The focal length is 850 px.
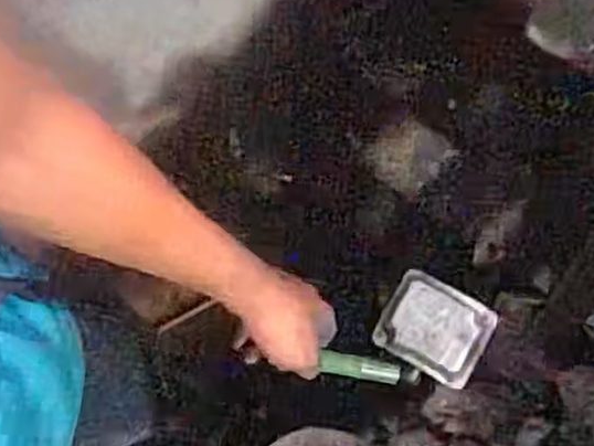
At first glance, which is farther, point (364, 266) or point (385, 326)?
point (364, 266)

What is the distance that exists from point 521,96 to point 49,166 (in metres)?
0.92

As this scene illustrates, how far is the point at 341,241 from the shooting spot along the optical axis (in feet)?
4.29

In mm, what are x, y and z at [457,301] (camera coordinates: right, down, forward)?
(134, 66, 702)

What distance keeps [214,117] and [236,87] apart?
59 millimetres

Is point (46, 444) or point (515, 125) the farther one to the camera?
point (515, 125)

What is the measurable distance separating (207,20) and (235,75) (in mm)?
116

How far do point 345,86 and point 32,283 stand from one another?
0.86 m

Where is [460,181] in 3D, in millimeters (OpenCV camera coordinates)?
(243, -61, 1243)

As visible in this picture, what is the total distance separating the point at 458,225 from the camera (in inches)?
48.99

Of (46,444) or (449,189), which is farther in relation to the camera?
(449,189)

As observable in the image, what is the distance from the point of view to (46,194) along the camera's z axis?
0.45 metres

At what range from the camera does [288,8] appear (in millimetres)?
1330

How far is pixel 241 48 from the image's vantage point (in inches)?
52.48

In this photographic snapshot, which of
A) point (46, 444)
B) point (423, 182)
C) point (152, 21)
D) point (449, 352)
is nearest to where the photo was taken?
point (46, 444)

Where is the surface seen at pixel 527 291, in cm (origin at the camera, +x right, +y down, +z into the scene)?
(32.1, 9.6, 116.8)

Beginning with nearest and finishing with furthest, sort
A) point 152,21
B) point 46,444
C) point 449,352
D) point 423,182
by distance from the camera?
1. point 46,444
2. point 449,352
3. point 152,21
4. point 423,182

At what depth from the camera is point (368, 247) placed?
4.237 feet

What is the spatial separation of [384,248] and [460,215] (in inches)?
4.99

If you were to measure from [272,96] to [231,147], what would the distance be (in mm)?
104

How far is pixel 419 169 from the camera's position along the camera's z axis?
1.27m

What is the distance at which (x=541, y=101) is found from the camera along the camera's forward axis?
3.952ft

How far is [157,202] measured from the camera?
490 mm
